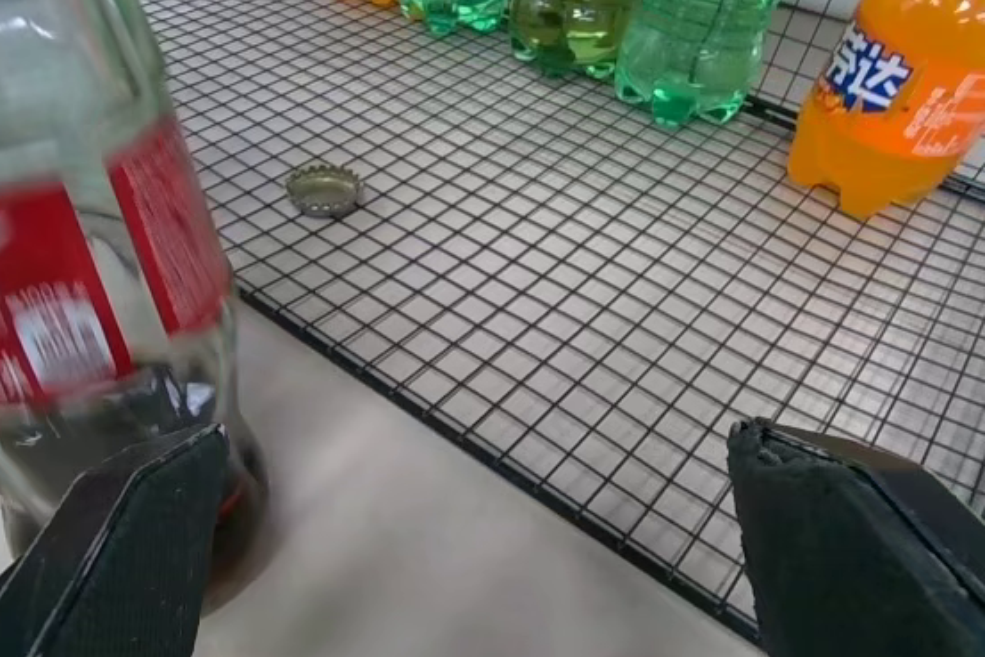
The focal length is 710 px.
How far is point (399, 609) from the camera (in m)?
0.167
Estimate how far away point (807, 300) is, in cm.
25.3
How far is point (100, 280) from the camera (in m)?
0.104
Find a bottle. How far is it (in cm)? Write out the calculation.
Location: (693, 38)
Endpoints: (636, 12), (761, 47)
Apparent size = sqrt((761 - 636)^2 + (47 - 12)^2) = 130 px
Real size: about 5.4 cm
Depth = focal length * real size / apparent size = 710 * 5.4 / 130 = 29.5 cm
